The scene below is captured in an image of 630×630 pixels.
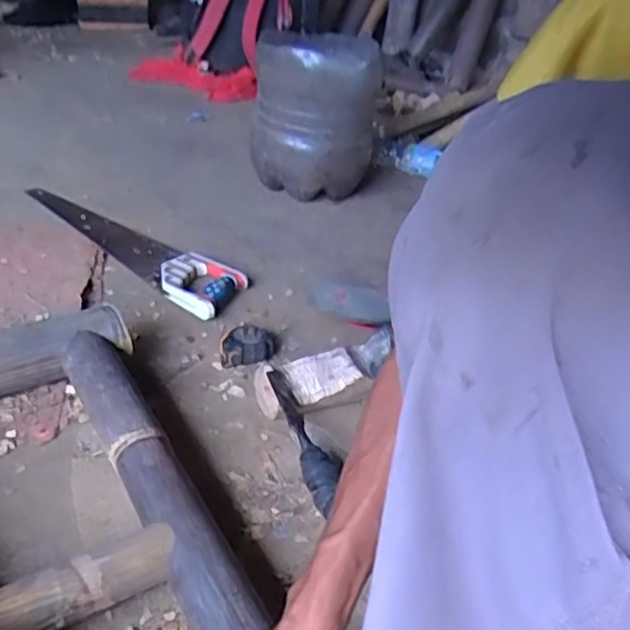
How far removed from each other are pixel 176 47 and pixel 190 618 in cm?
151.7

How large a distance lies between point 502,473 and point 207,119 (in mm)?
1415

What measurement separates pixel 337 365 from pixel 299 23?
108.6 cm

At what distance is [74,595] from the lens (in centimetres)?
52.0

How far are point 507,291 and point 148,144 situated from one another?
49.09 inches

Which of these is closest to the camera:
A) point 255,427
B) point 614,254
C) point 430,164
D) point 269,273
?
point 614,254

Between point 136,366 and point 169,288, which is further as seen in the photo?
point 169,288

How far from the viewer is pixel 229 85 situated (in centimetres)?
155.1

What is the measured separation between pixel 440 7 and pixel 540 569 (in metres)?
1.770

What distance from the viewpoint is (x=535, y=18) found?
173.6 cm

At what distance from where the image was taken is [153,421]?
664mm

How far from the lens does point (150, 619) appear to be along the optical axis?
0.567 m

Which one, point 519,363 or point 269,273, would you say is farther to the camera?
point 269,273

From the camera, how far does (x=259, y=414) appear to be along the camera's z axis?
773mm

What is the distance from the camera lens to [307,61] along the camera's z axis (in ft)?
3.463

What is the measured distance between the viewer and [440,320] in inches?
7.50

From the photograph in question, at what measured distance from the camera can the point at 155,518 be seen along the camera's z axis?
1.931ft

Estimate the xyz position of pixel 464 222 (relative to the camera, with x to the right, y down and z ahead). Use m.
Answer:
(0.042, -0.026, 0.186)

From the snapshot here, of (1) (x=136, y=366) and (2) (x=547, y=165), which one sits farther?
(1) (x=136, y=366)

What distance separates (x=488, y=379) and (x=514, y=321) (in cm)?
2.0

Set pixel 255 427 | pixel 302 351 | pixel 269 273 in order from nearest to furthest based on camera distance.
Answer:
pixel 255 427
pixel 302 351
pixel 269 273

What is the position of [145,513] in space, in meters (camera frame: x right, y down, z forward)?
(-0.154, 0.180, 0.597)

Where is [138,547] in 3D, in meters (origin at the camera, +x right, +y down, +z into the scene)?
(-0.148, 0.195, 0.553)
